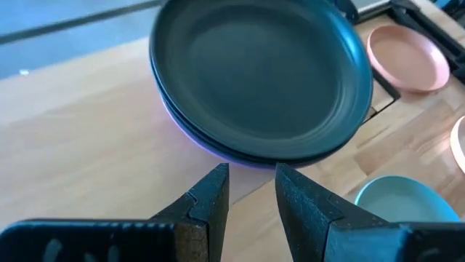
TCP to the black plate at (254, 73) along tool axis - 0.122 m
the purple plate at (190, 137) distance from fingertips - 0.083 m
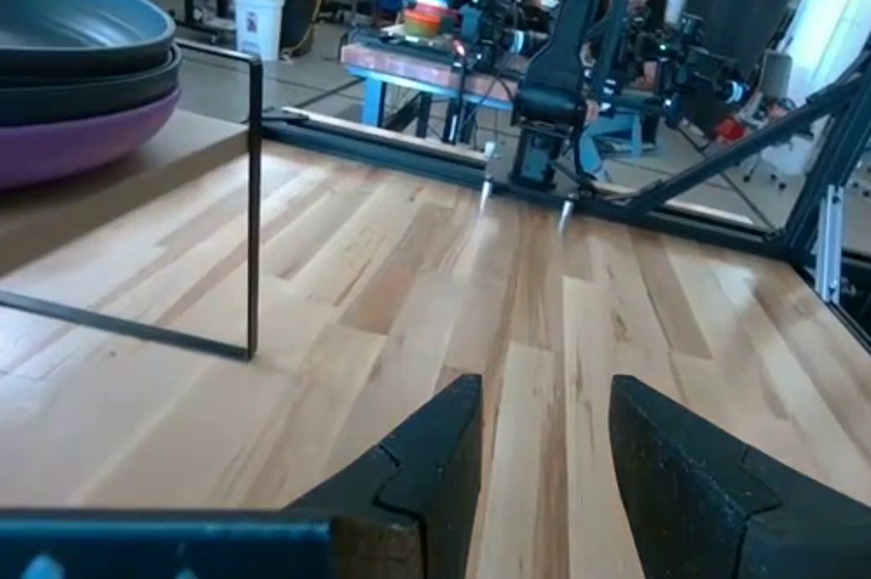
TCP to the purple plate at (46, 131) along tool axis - 0.064 m
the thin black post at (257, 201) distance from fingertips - 0.253 m
